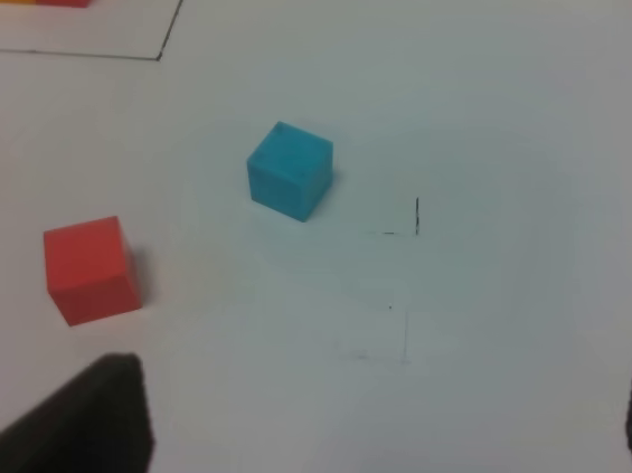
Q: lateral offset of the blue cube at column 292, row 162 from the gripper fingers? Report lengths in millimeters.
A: 43 millimeters left
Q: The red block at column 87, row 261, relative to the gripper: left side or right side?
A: left
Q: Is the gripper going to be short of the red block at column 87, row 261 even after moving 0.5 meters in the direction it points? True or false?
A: false
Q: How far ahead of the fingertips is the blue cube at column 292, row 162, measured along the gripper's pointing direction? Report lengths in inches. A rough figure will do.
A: about 12 inches
